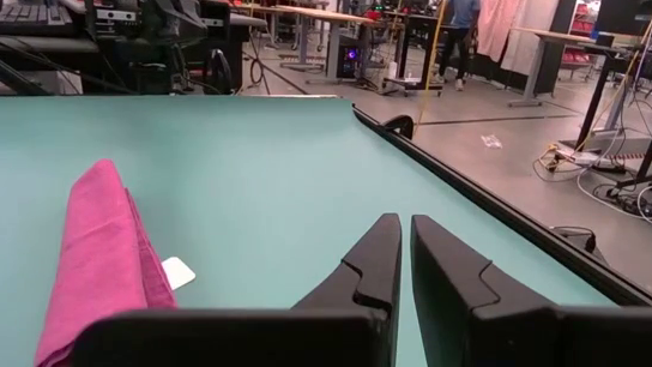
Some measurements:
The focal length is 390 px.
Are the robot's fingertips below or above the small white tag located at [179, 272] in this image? above
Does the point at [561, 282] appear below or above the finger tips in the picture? below
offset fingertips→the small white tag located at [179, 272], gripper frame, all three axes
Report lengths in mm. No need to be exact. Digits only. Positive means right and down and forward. -169, 145, 177
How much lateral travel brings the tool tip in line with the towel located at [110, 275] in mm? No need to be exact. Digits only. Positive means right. -194
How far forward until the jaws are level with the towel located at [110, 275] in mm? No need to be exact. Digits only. 133
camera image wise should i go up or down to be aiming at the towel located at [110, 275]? down
